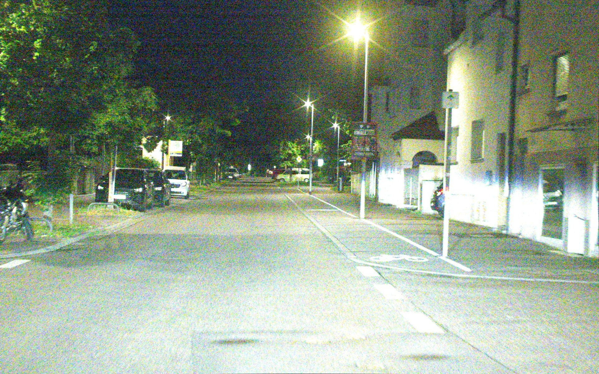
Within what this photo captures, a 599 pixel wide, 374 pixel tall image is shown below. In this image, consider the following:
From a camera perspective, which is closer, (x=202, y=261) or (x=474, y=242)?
(x=202, y=261)

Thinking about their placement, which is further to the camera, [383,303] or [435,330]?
[383,303]

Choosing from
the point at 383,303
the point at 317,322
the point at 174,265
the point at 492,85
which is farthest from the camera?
the point at 492,85

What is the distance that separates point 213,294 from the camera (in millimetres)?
13284

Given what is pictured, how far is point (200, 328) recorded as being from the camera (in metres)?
10.4

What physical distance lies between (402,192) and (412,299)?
118 ft

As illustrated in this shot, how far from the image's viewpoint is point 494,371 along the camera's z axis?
8388 millimetres

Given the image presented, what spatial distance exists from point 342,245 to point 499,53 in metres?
9.13

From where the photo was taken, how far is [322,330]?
10276 millimetres

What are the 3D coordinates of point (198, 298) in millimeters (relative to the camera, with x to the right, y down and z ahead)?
(-1191, 1372, 12842)

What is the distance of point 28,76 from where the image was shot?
22523 mm

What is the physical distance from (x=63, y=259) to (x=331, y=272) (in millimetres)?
4652

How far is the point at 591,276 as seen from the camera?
51.0 ft

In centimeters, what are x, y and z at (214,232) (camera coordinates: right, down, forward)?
(-197, 117, 2537)

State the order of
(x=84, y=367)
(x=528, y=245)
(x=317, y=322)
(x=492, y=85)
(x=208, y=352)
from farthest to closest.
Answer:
(x=492, y=85), (x=528, y=245), (x=317, y=322), (x=208, y=352), (x=84, y=367)

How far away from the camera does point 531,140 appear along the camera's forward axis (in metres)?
25.3

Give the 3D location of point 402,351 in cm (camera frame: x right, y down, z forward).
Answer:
(91, 145, 927)

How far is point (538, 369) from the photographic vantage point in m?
8.43

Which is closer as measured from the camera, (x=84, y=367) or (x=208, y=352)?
(x=84, y=367)

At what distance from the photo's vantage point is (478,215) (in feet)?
101

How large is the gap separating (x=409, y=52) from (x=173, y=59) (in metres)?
23.6

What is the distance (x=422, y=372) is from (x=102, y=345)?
296cm

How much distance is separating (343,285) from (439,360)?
18.2 ft
